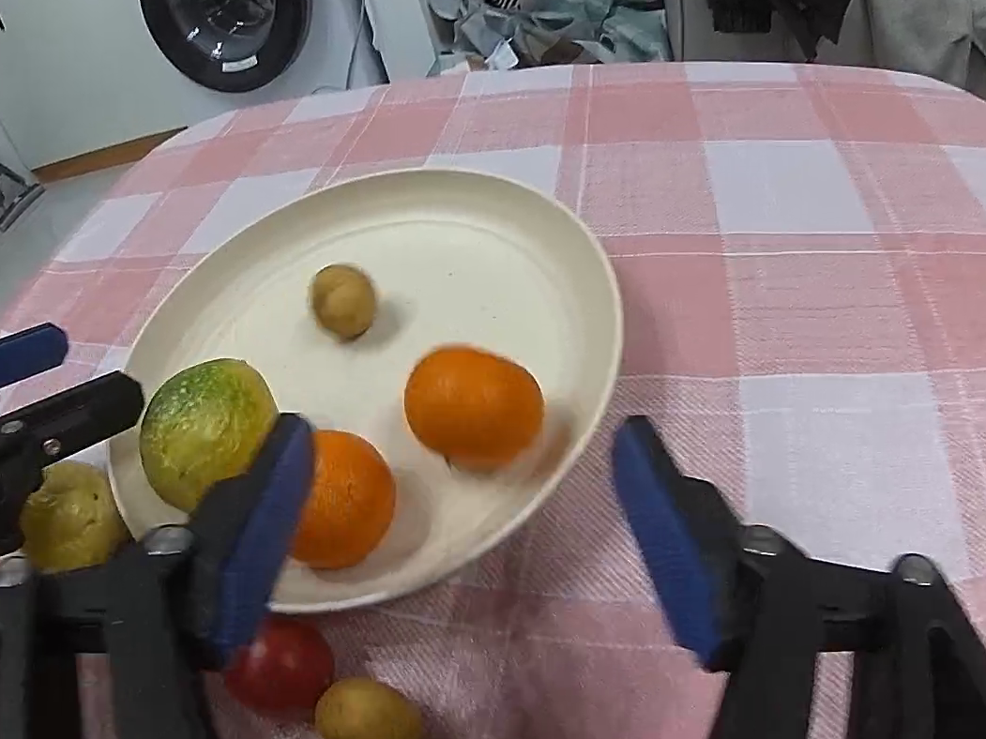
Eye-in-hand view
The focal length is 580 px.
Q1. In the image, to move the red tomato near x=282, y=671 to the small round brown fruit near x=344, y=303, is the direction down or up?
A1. up

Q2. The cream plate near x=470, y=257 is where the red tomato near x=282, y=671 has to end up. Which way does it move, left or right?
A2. right

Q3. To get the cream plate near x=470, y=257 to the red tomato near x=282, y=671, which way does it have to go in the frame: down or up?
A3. down

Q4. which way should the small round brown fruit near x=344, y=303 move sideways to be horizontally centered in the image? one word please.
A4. right

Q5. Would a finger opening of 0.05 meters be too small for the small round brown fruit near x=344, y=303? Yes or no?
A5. no

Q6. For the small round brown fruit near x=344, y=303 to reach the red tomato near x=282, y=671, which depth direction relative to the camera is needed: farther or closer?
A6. closer

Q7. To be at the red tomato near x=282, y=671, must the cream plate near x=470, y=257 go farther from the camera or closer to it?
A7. closer

